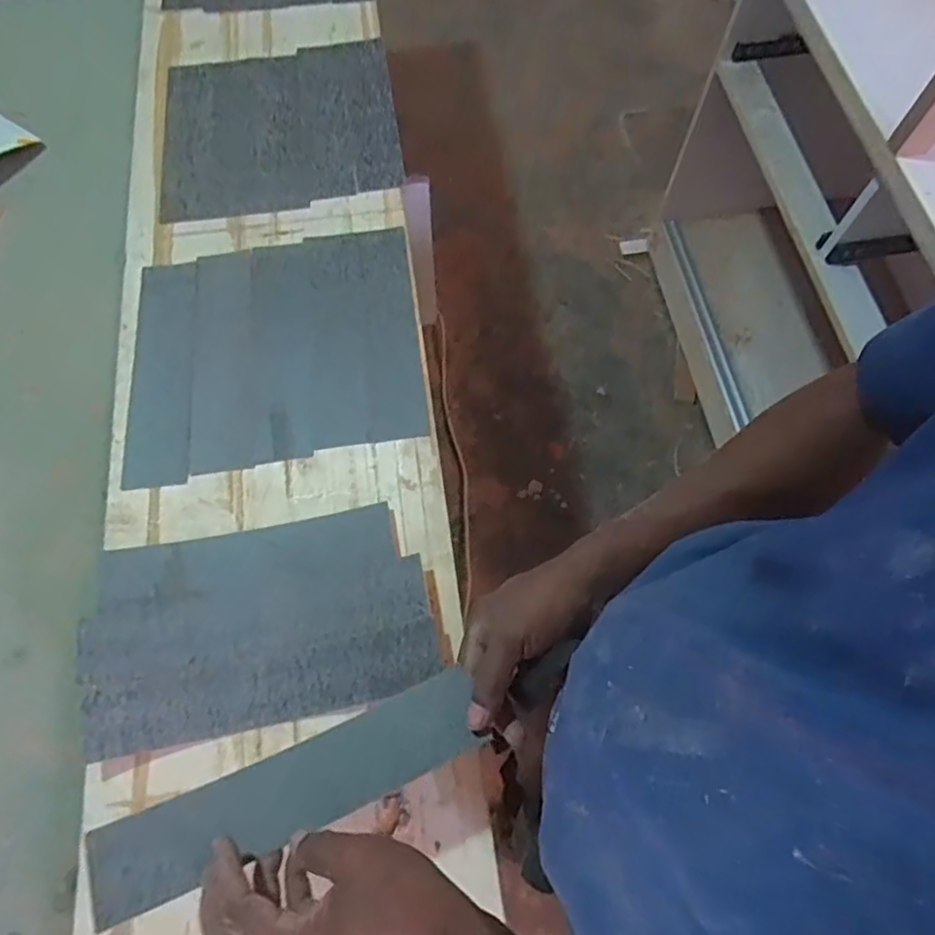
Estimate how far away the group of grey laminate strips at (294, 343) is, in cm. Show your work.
Endpoints: (132, 381), (415, 331)
Physical span ≈ 29.2 cm
Span in the image = √((415 - 132)² + (381 - 331)²) = 287 px
Focal length ≈ 630 px
Distance = focal length × physical span / span in the image = 630 × 29.2 / 287 = 64.1 cm
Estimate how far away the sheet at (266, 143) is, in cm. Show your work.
Endpoints: (163, 148), (394, 116)
Physical span ≈ 28.1 cm
Span in the image = √((394 - 163)² + (148 - 116)²) = 233 px
Distance = focal length × physical span / span in the image = 630 × 28.1 / 233 = 76.0 cm
